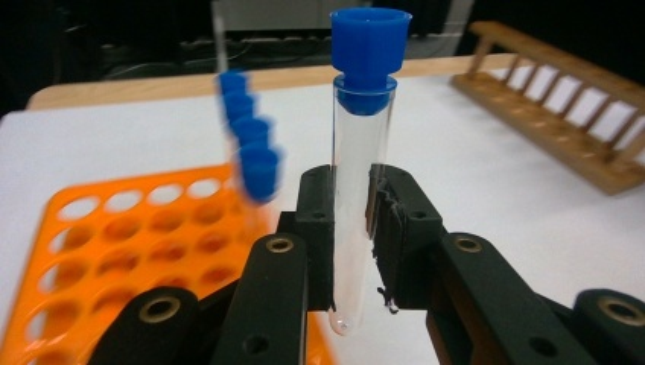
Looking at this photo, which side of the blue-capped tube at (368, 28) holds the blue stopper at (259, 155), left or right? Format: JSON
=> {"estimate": "left"}
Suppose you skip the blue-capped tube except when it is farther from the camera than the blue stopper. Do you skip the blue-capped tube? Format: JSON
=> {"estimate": "yes"}
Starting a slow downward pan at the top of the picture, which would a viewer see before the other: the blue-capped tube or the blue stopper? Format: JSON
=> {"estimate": "the blue-capped tube"}
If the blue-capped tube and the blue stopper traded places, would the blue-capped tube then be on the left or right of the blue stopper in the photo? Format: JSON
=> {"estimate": "left"}
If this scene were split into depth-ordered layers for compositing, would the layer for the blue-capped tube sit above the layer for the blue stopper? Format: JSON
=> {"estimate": "yes"}
